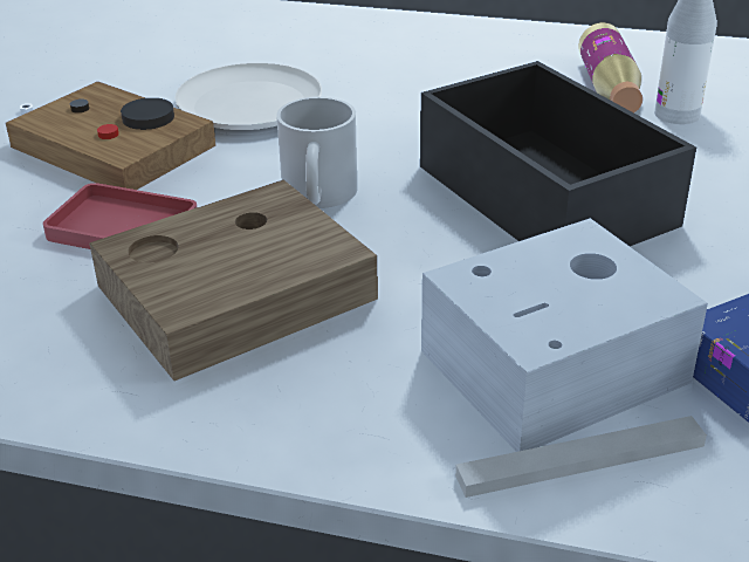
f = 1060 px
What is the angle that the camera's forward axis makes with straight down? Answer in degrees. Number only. 55
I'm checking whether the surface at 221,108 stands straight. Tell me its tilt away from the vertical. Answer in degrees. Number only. 90
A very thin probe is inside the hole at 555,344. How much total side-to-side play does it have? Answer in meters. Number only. 0.009
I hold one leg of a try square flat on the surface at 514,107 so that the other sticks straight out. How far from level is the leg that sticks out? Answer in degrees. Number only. 0
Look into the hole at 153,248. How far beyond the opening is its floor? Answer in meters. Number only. 0.006
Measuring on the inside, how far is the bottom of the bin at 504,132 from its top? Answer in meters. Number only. 0.069
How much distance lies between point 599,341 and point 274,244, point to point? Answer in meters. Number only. 0.271
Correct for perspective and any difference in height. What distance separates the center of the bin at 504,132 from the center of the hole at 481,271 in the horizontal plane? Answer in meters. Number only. 0.233
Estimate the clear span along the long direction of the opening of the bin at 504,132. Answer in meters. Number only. 0.194
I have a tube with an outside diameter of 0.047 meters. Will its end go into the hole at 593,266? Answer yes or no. no
